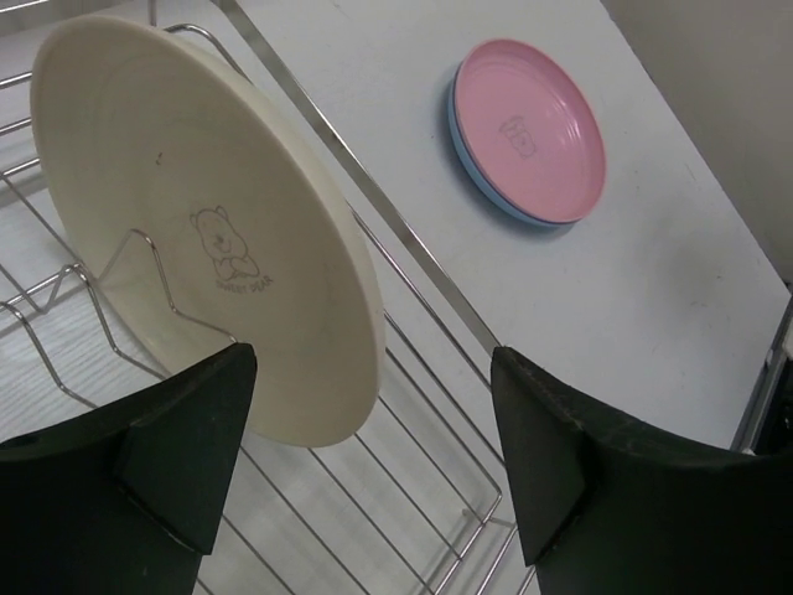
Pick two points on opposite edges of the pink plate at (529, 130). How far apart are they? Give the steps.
Real span ≈ 20.1 cm
Edges: (485, 42), (574, 221)
Span in the image = √((574 − 485)² + (221 − 42)²) = 200 px
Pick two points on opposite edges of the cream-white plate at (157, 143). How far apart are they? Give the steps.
Real span ≈ 17.4 cm
Edges: (41, 49), (378, 381)
Span in the image = √((378 − 41)² + (381 − 49)²) = 473 px
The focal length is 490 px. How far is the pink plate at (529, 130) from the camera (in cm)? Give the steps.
Distance = focal length × real span / span in the image = 490 × 20.1 / 200 = 49.2 cm
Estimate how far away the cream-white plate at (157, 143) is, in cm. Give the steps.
Distance = focal length × real span / span in the image = 490 × 17.4 / 473 = 18.0 cm
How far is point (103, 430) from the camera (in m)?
0.082
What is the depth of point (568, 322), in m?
0.481
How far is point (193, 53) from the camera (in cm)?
14.1
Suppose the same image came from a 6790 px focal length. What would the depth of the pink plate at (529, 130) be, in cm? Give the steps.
Distance = focal length × real span / span in the image = 6790 × 20.1 / 200 = 682.4 cm
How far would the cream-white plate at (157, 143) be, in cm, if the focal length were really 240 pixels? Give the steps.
Distance = focal length × real span / span in the image = 240 × 17.4 / 473 = 8.8 cm
